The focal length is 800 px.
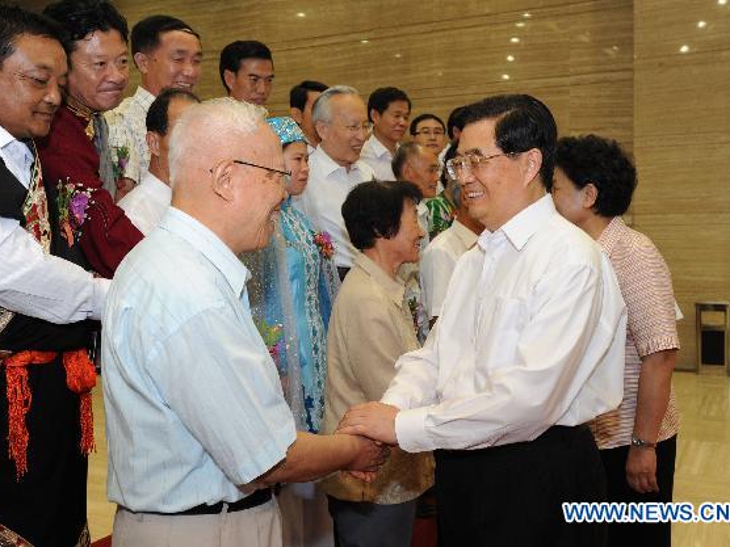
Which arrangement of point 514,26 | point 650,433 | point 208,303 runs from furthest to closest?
point 514,26, point 650,433, point 208,303

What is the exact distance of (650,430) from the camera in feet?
8.25

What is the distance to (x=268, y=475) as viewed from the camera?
1.58 m

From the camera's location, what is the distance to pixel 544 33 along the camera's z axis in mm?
7958

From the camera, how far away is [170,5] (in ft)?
32.5

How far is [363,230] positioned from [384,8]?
6.32 metres

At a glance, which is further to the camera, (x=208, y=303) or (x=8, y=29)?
(x=8, y=29)

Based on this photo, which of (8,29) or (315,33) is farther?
(315,33)

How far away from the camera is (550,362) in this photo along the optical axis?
1.78m

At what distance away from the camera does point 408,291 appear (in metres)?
4.17

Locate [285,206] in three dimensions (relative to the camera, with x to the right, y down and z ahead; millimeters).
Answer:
(-317, -267, 3210)

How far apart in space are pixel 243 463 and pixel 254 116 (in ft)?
2.34

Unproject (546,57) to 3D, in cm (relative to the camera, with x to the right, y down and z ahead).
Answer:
(181, -215, 795)

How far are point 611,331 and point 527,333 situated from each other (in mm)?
243

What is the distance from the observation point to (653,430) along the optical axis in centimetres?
251

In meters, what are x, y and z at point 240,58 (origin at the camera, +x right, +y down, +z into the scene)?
(-0.67, -1.16, 4.33)

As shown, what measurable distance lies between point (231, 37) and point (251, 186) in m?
8.46

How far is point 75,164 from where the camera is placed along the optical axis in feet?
7.82

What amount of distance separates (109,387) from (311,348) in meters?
1.50

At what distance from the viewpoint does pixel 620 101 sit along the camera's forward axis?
7676 mm

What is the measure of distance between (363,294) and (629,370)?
93 centimetres

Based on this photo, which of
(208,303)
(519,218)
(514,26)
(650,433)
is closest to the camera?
(208,303)

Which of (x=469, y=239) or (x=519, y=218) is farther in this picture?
(x=469, y=239)
